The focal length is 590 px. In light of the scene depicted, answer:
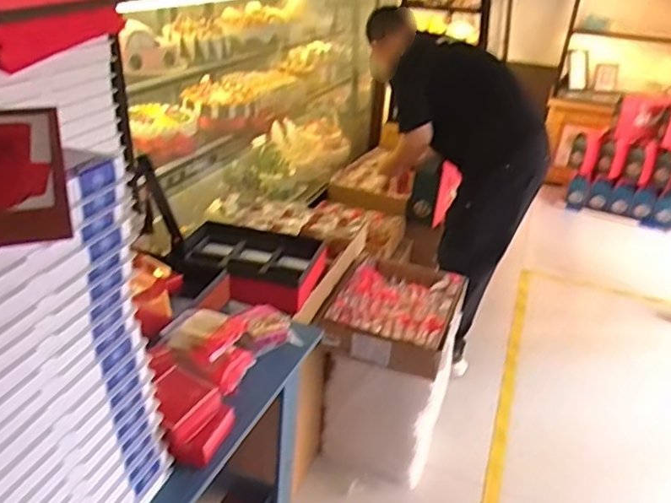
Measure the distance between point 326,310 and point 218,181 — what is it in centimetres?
78.5

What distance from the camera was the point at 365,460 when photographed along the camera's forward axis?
1.745 metres

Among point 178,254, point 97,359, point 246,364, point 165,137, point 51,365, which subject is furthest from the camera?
point 165,137

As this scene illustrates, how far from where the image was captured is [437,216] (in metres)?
2.482

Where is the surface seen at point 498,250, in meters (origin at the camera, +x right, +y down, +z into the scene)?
(0.559, -0.004, 2.087)

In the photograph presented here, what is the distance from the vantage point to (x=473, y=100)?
196.3 centimetres

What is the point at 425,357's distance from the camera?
1463mm

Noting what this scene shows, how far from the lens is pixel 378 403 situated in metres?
1.662

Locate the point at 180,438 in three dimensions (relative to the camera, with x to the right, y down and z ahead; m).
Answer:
(-0.231, 0.278, 0.867)

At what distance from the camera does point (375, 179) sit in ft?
8.923

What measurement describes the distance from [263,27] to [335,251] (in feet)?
3.142

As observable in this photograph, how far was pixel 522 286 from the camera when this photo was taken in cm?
271.9

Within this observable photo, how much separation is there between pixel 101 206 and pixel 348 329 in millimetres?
956

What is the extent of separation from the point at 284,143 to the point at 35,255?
213.8cm

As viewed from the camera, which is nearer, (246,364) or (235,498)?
(246,364)

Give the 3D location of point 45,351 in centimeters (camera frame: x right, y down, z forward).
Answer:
(-30.5, 10.5, 60.4)

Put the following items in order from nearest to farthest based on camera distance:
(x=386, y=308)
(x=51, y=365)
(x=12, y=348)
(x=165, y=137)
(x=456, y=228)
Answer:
(x=12, y=348), (x=51, y=365), (x=386, y=308), (x=165, y=137), (x=456, y=228)

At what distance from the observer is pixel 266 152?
2.479 m

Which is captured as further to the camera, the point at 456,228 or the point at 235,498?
the point at 456,228

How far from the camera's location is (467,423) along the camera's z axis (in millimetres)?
2055

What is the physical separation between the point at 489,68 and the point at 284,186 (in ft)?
3.024

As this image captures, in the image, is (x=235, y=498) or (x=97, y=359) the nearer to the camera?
(x=97, y=359)

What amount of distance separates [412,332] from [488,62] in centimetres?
93.5
